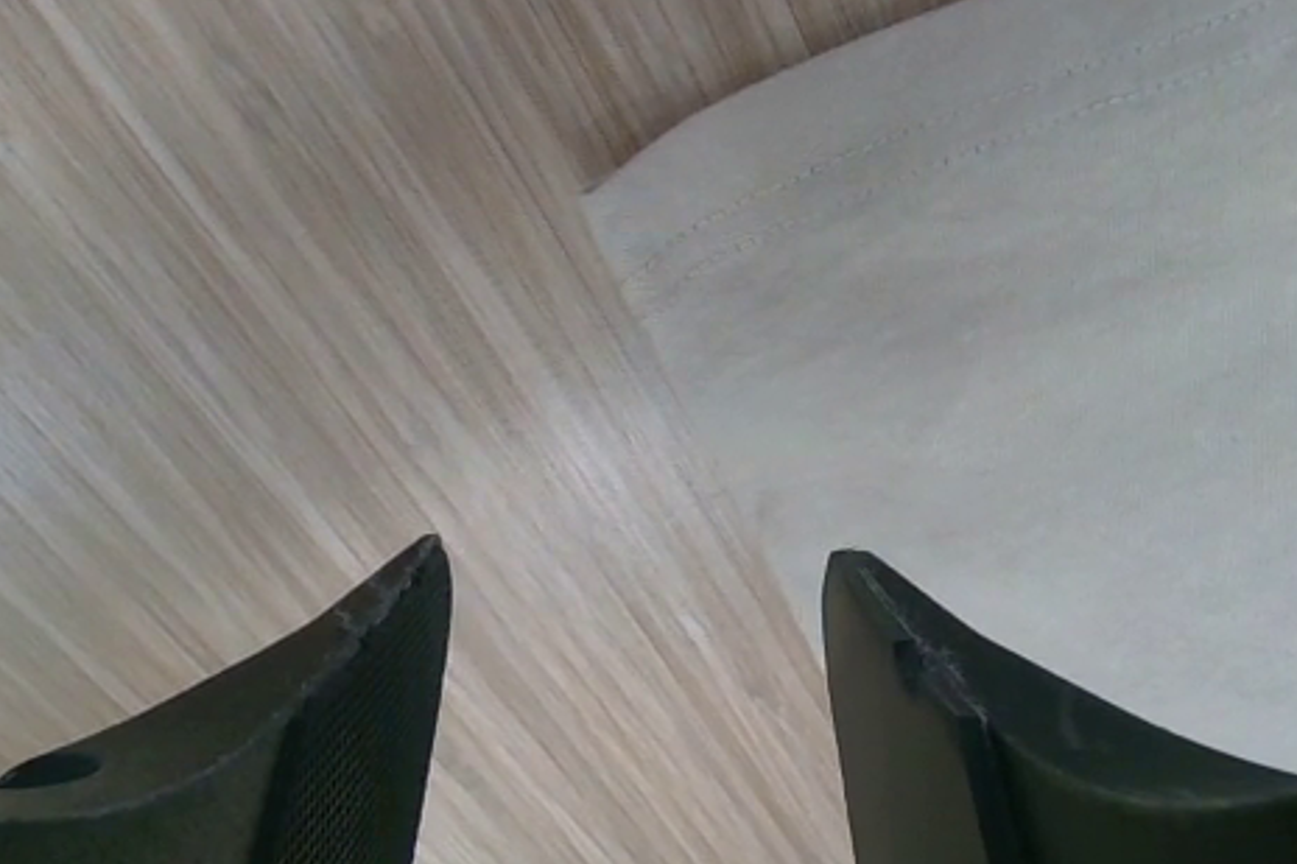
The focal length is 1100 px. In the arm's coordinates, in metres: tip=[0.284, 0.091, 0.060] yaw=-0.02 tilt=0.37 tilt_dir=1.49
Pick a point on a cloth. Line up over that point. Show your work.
Cloth: at (1116, 294)
Where the gripper would land: (638, 405)
Error right in the picture ≈ 0.081 m
Error up in the picture ≈ 0.022 m
Picture right, in the arm's axes = (cos(yaw), sin(yaw)) = (cos(-0.02), sin(-0.02)) = (1.000, -0.020)
Picture up, in the arm's axes = (-sin(yaw), cos(yaw)) = (0.020, 1.000)
Move = error right · picture right + error up · picture up = 0.081 · (1.000, -0.020) + 0.022 · (0.020, 1.000) = (0.081, 0.020) m
Target = tip + move = (0.284, 0.091) + (0.081, 0.020) = (0.365, 0.111) m
Length of the move = √(0.081² + 0.020²) = 0.083 m
Lined up before the move (within 0.02 m)? 0.083 ≥ 0.02, so no
